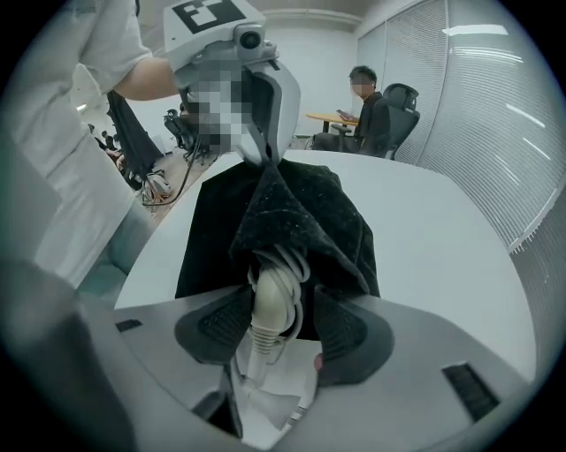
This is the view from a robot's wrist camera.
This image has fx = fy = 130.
What's the range from the camera to the hair dryer at (263, 304) in centimetres? Format: JSON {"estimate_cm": 7.7}
Camera-wise, the point at (230, 157) or the point at (302, 122), which is closer? Format: JSON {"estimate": "point at (230, 157)"}
Say the depth of the point at (380, 192). (in centimetres) Format: JSON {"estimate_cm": 25.4}
Under 11 cm from the camera, the point at (393, 200)? Format: JSON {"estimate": false}
Is the point at (323, 110) nearer than 130 cm to the camera or not? Format: JSON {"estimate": false}
How far into the scene is the point at (284, 123), counting from the camera in centimetres? Format: JSON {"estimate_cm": 9.7}
Report the depth value at the point at (365, 163). (in centimetres) Format: JSON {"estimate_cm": 34.9}
Estimate the true distance between the hair dryer at (263, 304) and the point at (323, 110). (in centimetres) Format: JSON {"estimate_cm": 337.5}
